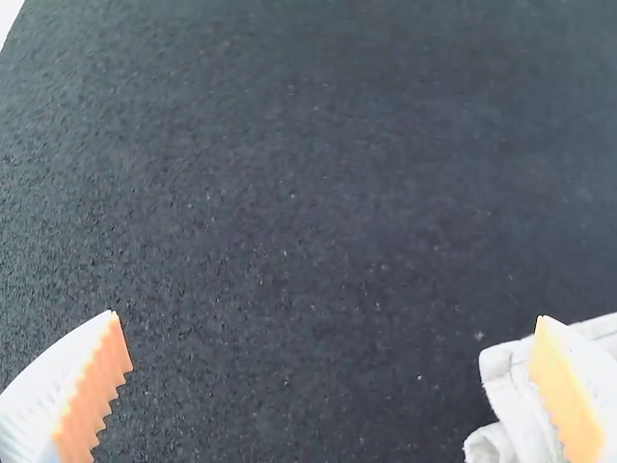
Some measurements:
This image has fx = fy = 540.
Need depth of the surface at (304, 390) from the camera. 21.6 centimeters from the camera.
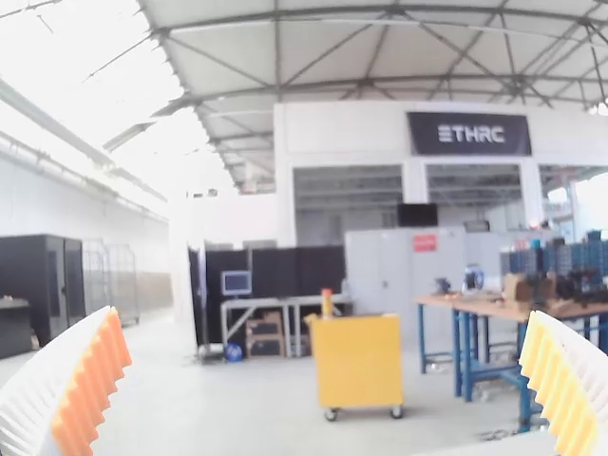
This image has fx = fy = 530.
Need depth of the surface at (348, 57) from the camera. 628.0 centimeters from the camera.
